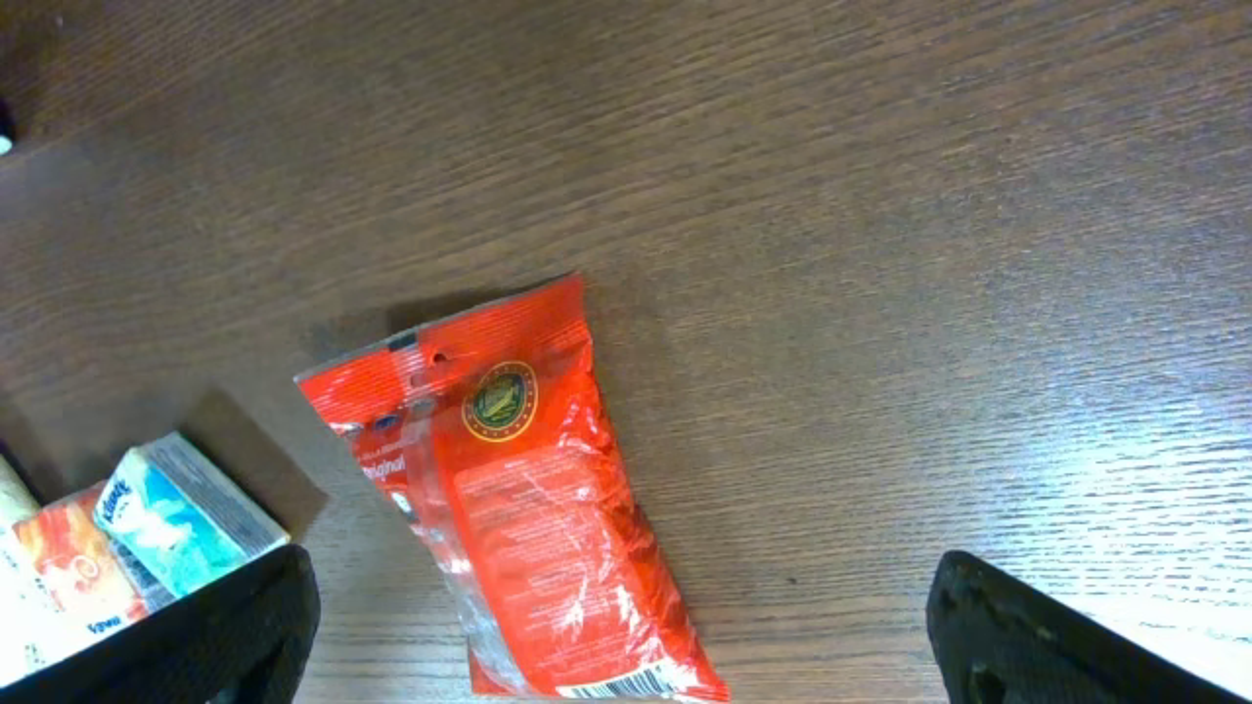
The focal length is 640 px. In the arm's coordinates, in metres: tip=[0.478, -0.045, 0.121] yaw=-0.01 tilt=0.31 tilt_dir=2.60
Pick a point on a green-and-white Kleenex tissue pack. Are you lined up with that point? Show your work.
Green-and-white Kleenex tissue pack: pixel (177, 511)
Spot straight below the gripper: (724, 355)
Gap right in the image ≈ -0.228 m
Gap up in the image ≈ -0.082 m
Image right, in the arm's axes = (cos(yaw), sin(yaw)) = (cos(-0.01), sin(-0.01)) = (1.000, -0.010)
Image up, in the arm's axes = (-sin(yaw), cos(yaw)) = (0.010, 1.000)
Move = gap right · image right + gap up · image up = -0.228 · (1.000, -0.010) + (-0.082) · (0.010, 1.000) = (-0.229, -0.080) m
Target = tip + move = (0.478, -0.045) + (-0.229, -0.080) = (0.249, -0.125) m
Distance to move = √((-0.229)² + (-0.080)²) = 0.243 m
Lined up (within 0.02 m)? 0.243 ≥ 0.02, so no
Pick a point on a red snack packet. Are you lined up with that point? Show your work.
Red snack packet: pixel (462, 407)
Spot straight below the gripper: (724, 355)
Gap right in the image ≈ -0.085 m
Gap up in the image ≈ -0.018 m
Image right, in the arm's axes = (cos(yaw), sin(yaw)) = (cos(-0.01), sin(-0.01)) = (1.000, -0.010)
Image up, in the arm's axes = (-sin(yaw), cos(yaw)) = (0.010, 1.000)
Move = gap right · image right + gap up · image up = -0.085 · (1.000, -0.010) + (-0.018) · (0.010, 1.000) = (-0.085, -0.017) m
Target = tip + move = (0.478, -0.045) + (-0.085, -0.017) = (0.393, -0.062) m
Distance to move = √((-0.085)² + (-0.017)²) = 0.087 m
Lined up (within 0.02 m)? 0.087 ≥ 0.02, so no
